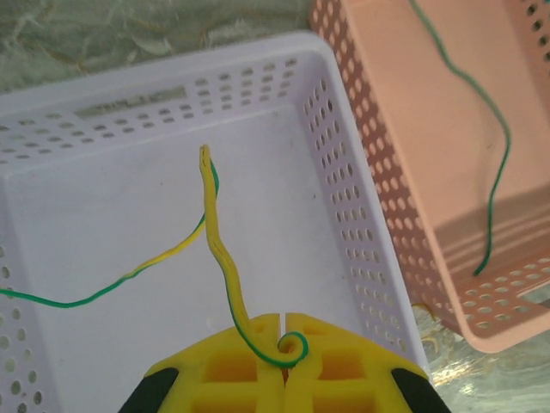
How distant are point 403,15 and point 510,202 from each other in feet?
0.640

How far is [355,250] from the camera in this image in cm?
25.2

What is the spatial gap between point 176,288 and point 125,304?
0.040 m

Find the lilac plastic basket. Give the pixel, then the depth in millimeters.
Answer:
(335, 172), 246 millimeters

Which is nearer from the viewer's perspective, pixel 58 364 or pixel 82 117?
pixel 82 117

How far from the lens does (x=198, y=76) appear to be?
203 mm

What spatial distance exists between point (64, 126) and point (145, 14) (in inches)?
5.11

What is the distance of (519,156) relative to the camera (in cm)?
30.7

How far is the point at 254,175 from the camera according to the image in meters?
0.276

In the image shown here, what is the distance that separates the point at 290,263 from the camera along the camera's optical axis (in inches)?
10.82

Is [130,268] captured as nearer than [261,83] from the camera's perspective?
No

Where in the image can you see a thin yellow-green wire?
(212, 237)

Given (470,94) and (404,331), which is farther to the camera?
(470,94)

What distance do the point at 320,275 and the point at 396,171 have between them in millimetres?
108

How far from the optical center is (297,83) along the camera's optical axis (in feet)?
0.802

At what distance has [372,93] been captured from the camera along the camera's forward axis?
0.688 ft

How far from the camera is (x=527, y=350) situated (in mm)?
299

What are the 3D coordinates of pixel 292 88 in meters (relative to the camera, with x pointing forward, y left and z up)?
(0.251, -0.010, 0.088)

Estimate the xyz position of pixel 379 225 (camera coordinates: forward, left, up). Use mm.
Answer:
(206, -61, -11)
